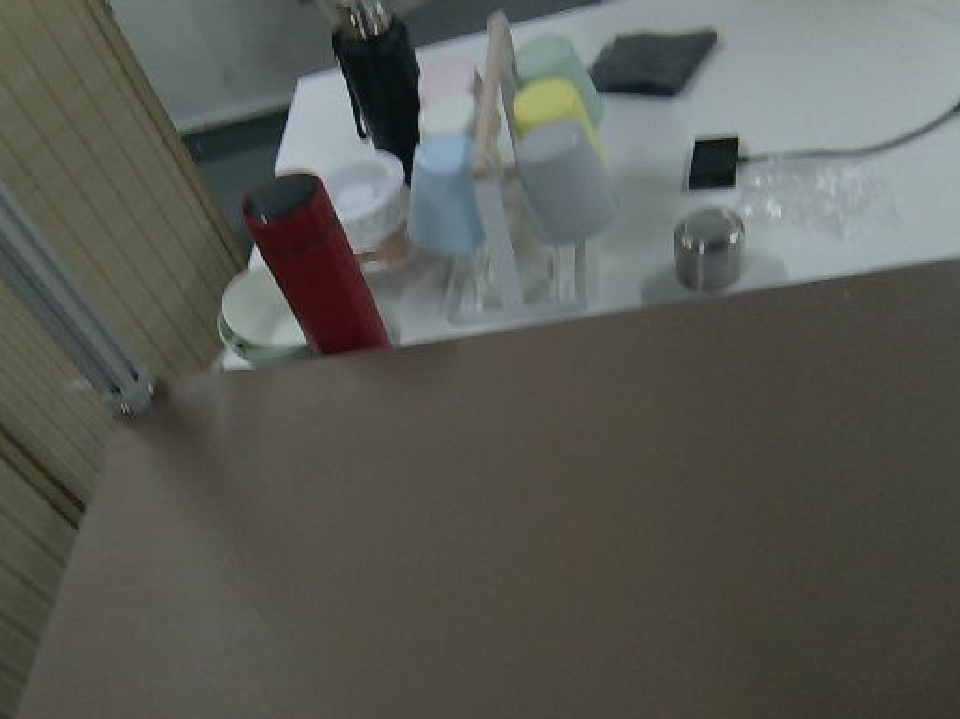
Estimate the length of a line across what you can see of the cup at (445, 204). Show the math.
Physical span ≈ 9.7 cm
Edges: (445, 137), (445, 254)
Apparent span = 254 - 137 = 117 px
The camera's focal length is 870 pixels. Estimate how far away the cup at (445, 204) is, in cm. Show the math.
Distance from the camera = focal length × physical span / apparent span = 870 × 9.7 / 117 = 72.1 cm
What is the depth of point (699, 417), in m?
0.541
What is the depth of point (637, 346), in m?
0.590
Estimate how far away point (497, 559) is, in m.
0.517
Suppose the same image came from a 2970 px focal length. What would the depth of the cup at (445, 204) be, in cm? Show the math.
Distance from the camera = focal length × physical span / apparent span = 2970 × 9.7 / 117 = 246.2 cm
